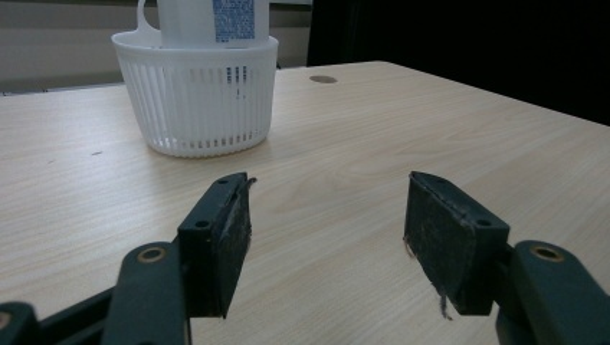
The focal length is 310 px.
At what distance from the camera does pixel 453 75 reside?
101.3 centimetres

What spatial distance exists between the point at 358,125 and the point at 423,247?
1.133 feet

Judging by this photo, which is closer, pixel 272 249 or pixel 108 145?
pixel 272 249

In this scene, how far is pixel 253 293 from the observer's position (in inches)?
6.74

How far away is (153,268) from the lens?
0.204ft

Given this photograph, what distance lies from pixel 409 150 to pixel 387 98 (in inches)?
9.09

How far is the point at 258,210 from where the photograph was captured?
23.9 centimetres

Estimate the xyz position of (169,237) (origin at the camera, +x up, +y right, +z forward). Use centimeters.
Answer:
(-4.3, -8.8, 20.4)

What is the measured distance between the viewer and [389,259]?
0.671 ft

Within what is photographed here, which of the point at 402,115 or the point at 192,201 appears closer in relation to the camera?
the point at 192,201

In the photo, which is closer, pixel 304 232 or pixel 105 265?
pixel 105 265

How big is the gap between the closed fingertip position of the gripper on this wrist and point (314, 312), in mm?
85

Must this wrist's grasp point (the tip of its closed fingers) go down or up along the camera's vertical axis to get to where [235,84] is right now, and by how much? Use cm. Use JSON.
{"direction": "up", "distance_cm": 8.6}

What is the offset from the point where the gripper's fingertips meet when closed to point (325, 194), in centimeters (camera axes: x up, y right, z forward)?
(-1.3, 0.8, 15.5)

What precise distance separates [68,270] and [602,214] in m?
0.41

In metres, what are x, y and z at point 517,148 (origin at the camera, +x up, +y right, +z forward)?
(0.030, 0.280, 0.405)

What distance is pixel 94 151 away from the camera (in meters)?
0.30

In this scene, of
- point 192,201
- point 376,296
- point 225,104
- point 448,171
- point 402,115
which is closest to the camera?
point 376,296

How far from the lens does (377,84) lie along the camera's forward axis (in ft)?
2.23

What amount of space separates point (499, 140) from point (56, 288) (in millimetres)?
494

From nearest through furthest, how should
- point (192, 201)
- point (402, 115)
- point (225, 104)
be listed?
point (192, 201) → point (225, 104) → point (402, 115)

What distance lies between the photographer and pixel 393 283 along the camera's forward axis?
18.6 cm

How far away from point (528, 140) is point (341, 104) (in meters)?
0.28

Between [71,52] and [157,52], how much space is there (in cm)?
131.2

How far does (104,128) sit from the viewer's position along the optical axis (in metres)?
0.35

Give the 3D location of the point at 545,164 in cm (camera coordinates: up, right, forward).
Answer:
(0.9, 28.7, 36.6)

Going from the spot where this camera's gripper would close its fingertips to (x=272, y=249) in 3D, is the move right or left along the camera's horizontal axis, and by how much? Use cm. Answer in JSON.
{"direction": "left", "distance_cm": 3.1}
